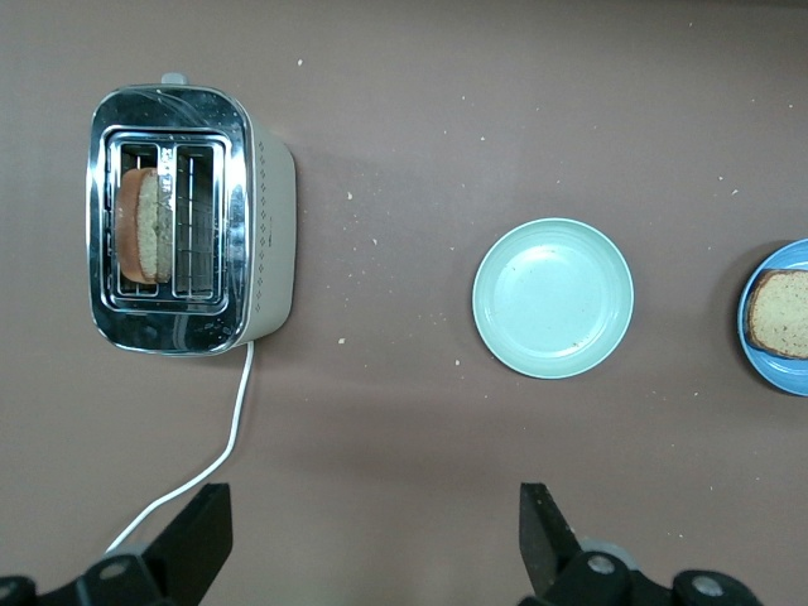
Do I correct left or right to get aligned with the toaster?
Left
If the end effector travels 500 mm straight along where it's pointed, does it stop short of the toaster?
No
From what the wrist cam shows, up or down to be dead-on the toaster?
Up
